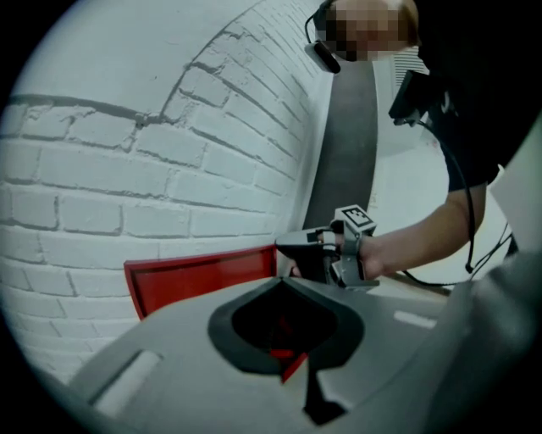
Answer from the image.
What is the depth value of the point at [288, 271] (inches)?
19.3
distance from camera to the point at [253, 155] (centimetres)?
28.2
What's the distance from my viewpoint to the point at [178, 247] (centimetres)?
20.4
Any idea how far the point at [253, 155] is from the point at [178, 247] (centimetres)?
25.4
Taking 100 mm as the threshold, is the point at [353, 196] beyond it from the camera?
Yes
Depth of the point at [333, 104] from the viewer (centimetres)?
40.8
